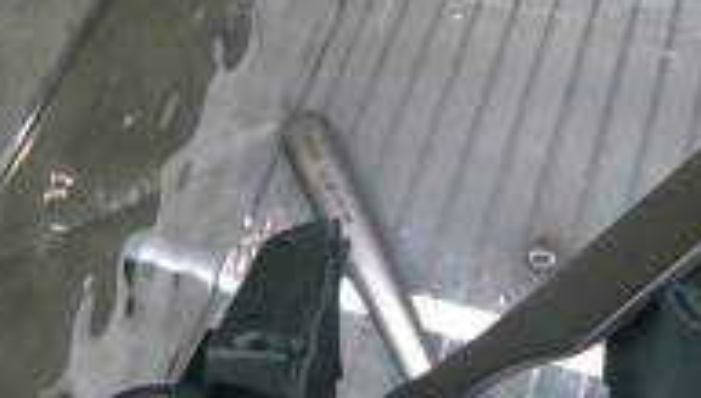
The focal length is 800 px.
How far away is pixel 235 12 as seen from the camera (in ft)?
0.602

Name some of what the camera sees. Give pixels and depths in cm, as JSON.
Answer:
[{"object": "silver metal utensil handle", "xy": [392, 293], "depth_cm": 18.2}]

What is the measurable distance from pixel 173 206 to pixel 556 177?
0.292ft

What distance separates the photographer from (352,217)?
194 mm

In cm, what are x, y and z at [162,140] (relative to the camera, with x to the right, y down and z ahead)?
(-3.9, -1.2, 16.8)

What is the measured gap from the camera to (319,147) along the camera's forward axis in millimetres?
205

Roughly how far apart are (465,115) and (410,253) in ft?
0.132

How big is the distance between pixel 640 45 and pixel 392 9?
0.225 feet

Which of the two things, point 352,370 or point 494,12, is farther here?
point 494,12

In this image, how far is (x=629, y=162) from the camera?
18.5cm

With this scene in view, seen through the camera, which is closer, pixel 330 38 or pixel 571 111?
pixel 571 111

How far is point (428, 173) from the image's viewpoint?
197 mm

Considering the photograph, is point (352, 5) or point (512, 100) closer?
point (512, 100)

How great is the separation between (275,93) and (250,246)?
4.0 cm

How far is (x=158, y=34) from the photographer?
16.0cm

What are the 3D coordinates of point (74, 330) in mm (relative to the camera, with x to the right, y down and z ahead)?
(-52, 25, 153)

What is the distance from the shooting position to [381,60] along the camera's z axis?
218 mm

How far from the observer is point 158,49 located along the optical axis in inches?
6.35
